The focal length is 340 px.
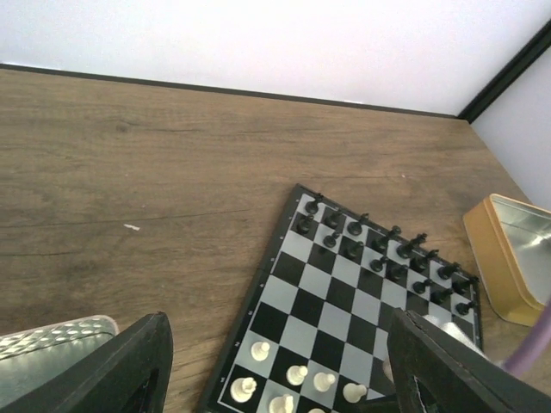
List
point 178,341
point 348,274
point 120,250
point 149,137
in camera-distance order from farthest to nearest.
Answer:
point 149,137 → point 348,274 → point 120,250 → point 178,341

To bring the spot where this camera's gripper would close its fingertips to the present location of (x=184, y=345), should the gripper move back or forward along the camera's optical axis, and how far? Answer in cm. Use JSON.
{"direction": "forward", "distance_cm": 20.4}

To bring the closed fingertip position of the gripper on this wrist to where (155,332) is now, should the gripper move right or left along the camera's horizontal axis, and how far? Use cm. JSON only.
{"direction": "left", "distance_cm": 3.2}

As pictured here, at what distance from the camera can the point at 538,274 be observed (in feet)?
1.754

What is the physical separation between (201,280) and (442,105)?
0.703 meters

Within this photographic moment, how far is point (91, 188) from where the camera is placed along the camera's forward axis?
35.6 centimetres

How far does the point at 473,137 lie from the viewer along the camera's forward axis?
74.5cm

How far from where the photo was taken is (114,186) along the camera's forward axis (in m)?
0.368

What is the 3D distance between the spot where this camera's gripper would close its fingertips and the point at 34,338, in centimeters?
23.3

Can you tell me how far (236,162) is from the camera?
0.451m

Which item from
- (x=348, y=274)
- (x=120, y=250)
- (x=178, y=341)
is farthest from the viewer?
(x=348, y=274)

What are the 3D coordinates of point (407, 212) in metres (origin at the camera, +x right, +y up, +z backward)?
(0.196, -0.004, -0.513)

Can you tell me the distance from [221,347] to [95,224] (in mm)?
173

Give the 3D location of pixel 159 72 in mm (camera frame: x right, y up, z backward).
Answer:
(-181, 208, -508)

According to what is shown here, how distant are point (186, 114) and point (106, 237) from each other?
220 mm

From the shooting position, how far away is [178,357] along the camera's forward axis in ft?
0.958

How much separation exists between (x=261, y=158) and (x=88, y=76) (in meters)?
0.269

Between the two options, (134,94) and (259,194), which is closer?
(259,194)

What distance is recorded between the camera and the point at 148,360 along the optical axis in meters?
0.080

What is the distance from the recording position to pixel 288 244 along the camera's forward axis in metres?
0.382

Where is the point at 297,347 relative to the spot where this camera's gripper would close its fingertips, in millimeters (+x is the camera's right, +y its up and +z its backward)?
(17, -95, -221)

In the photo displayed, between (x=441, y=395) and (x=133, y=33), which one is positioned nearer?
(x=441, y=395)

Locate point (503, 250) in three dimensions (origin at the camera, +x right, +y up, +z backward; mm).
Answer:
(310, -57, -462)

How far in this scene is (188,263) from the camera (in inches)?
13.59

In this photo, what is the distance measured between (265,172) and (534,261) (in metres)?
0.469

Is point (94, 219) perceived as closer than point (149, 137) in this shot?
Yes

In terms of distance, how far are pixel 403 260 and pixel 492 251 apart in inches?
6.09
